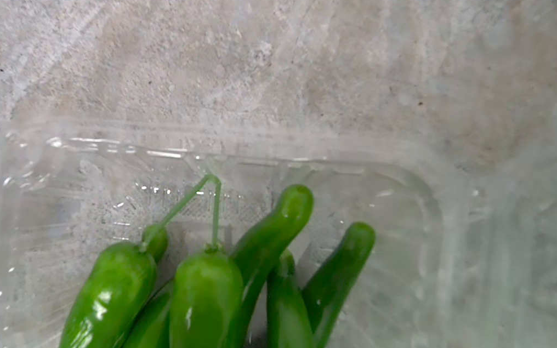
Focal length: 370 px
Input: Estimate the real-world distance between pixel <202, 15> and pixel <81, 67>. (in mm) Just the number.
Output: 58
Input: Camera distance of pixel <202, 15> in mm? Just the number.
Output: 158
Input: From where this photo was taken, how far away is pixel <288, 320> in mm? Just the number.
Output: 125
Input: Which one's further back, pixel <157, 310> or pixel <238, 198>?
Output: pixel <238, 198>
